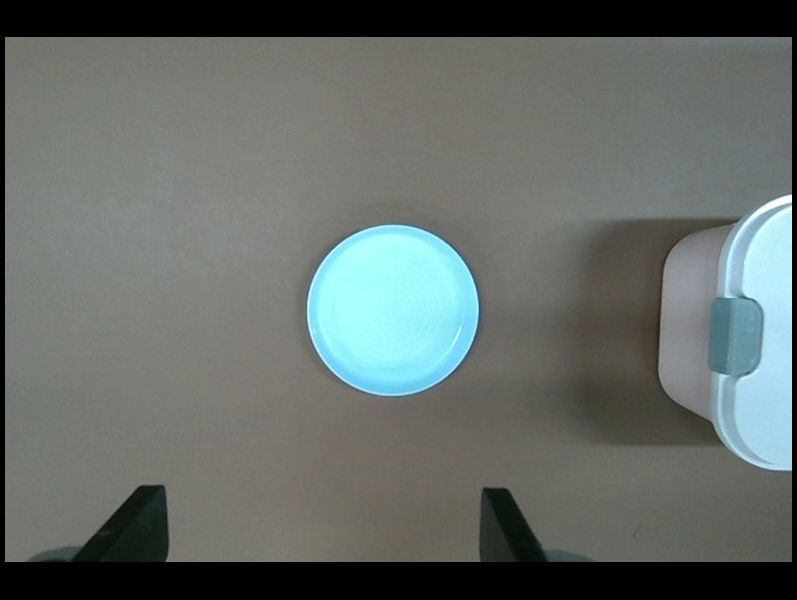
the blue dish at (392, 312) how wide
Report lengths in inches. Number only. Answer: 7.4
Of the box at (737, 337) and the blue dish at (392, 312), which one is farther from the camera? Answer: blue dish
